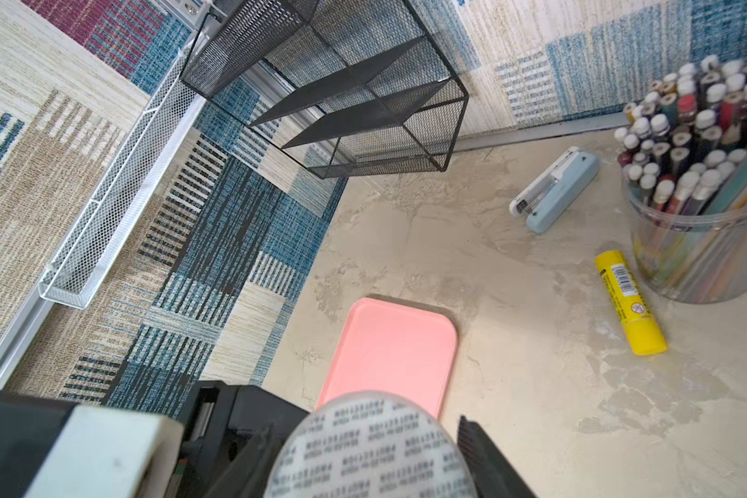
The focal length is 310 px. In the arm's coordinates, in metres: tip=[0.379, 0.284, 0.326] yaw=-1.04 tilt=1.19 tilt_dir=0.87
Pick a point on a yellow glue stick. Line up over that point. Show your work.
Yellow glue stick: at (629, 304)
Spot straight below the gripper: (585, 482)
Error right in the image ≈ 0.089 m
Error up in the image ≈ 0.131 m
Image right, in the arm's axes = (cos(yaw), sin(yaw)) = (cos(-1.04), sin(-1.04)) = (0.506, -0.862)
Image up, in the arm's axes = (-sin(yaw), cos(yaw)) = (0.862, 0.506)
Move = error right * image right + error up * image up = 0.089 * (0.506, -0.862) + 0.131 * (0.862, 0.506) = (0.158, -0.010) m
Goal = tip + move = (0.379, 0.284) + (0.158, -0.010) = (0.537, 0.274) m
Length of the move = sqrt(0.158^2 + (-0.010)^2) = 0.158 m
Already lined up (within 0.02 m)? 0.158 >= 0.02, so no
